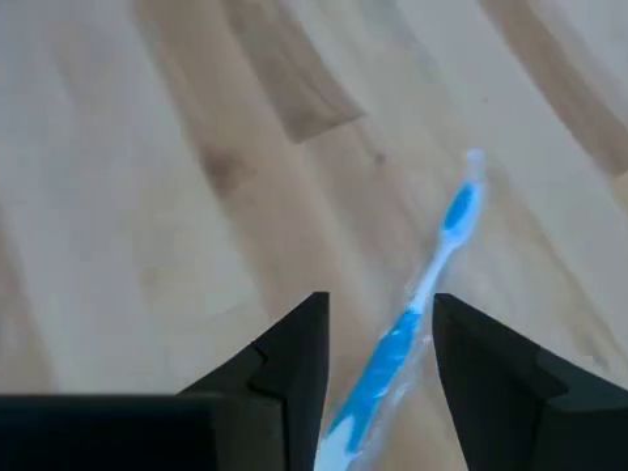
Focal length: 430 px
<question>What is the fingertip distance to the toothbrush?</question>
<answer>Something like 8.4 cm.</answer>
